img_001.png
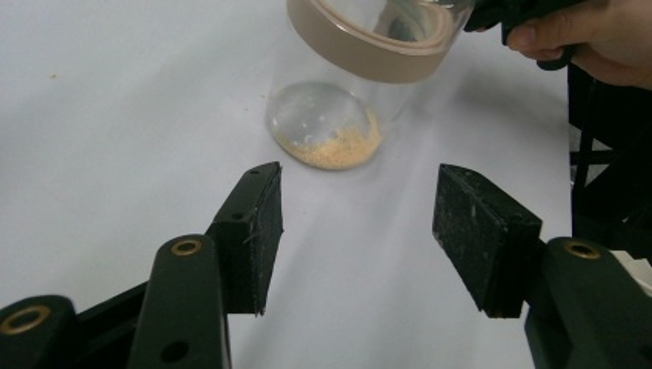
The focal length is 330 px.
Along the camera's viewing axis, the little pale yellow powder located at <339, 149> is 19 cm out.
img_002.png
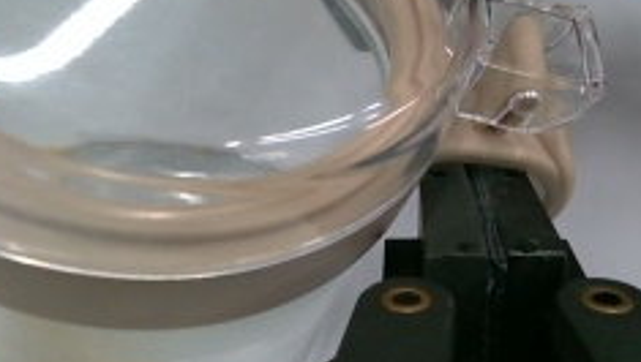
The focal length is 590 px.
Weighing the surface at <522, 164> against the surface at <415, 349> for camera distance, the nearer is the surface at <415, 349>.
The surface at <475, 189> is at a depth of 11 cm.
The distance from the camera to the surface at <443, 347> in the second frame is 7 cm.
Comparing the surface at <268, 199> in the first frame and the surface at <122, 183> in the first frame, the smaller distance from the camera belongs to the surface at <268, 199> in the first frame.
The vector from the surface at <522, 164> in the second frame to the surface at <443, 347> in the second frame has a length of 6 cm.
